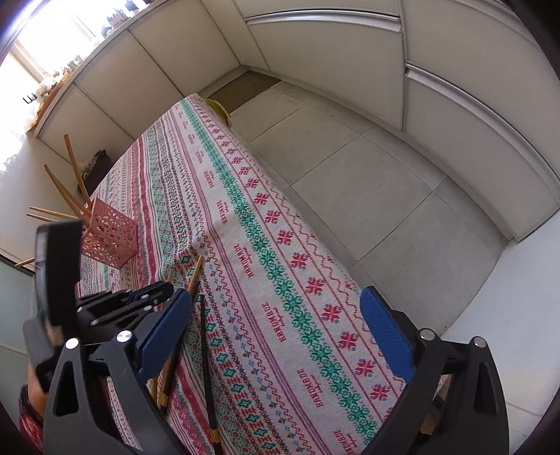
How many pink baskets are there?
Just one.
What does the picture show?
A kitchen seen from above through a wide-angle camera, with two gripper fingers over a counter covered by a patterned cloth that holds a pink container of sticks and a few loose utensils.
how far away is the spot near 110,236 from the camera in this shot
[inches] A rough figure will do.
~10 inches.
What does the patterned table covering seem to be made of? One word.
Fabric
